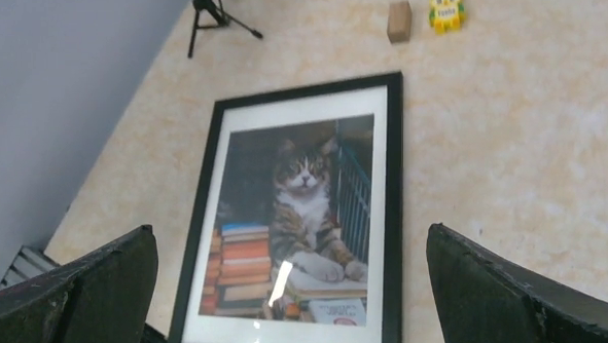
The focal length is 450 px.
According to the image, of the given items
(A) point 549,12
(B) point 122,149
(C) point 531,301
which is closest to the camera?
(C) point 531,301

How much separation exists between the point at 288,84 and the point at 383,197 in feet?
0.917

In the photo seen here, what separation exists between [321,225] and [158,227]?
0.988 feet

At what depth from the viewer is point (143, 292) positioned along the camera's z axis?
13.1cm

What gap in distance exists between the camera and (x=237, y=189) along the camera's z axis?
0.719 meters

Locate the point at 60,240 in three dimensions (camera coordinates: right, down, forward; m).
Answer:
(-0.466, 0.133, 0.844)

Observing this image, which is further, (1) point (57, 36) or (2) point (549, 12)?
(1) point (57, 36)

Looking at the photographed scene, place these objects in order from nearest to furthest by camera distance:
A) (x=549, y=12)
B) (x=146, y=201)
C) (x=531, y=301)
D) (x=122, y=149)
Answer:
(x=531, y=301), (x=549, y=12), (x=146, y=201), (x=122, y=149)

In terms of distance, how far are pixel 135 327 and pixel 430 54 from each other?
644 millimetres

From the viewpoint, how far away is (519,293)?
0.289 feet

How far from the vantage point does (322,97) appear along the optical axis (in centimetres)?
72.6

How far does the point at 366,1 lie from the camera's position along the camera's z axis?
2.542 feet

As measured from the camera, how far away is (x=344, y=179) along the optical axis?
0.647 m

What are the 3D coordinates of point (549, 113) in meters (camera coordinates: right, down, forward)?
(0.318, -0.075, 0.571)

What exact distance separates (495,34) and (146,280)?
65.3cm

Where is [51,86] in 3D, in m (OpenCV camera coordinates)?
(-0.480, -0.161, 0.839)

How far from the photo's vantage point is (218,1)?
937mm

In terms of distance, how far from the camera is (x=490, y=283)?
99 millimetres

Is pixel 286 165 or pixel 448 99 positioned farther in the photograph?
pixel 286 165

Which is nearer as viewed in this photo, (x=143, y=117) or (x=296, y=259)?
(x=296, y=259)

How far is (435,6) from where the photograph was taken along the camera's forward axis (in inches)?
27.00

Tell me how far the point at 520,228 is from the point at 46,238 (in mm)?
878

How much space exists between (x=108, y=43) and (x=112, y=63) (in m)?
0.040
